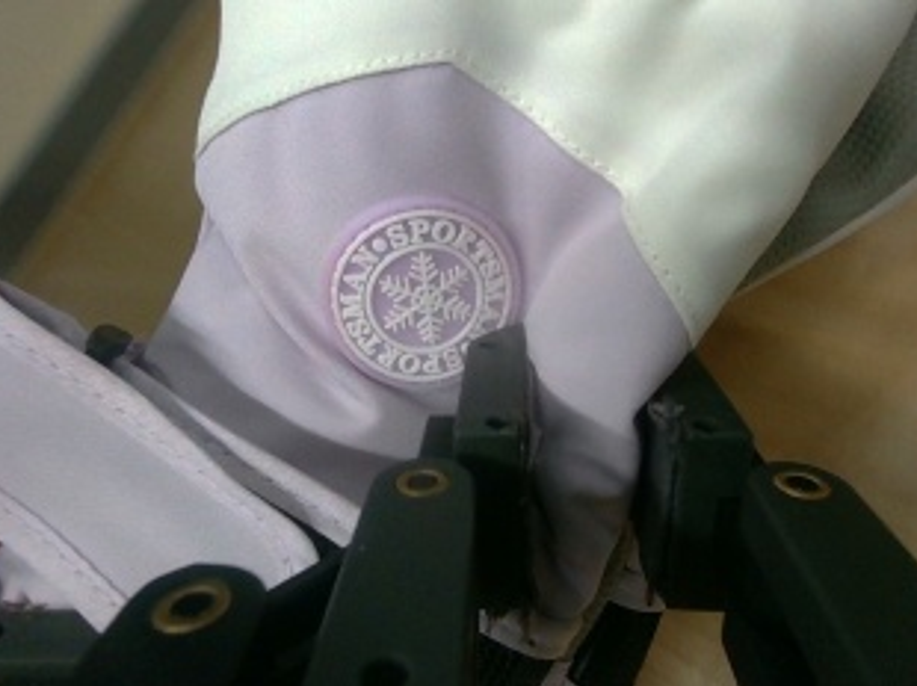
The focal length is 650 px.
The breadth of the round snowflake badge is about 1.0 inches.
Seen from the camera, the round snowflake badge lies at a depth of 3.6 inches.
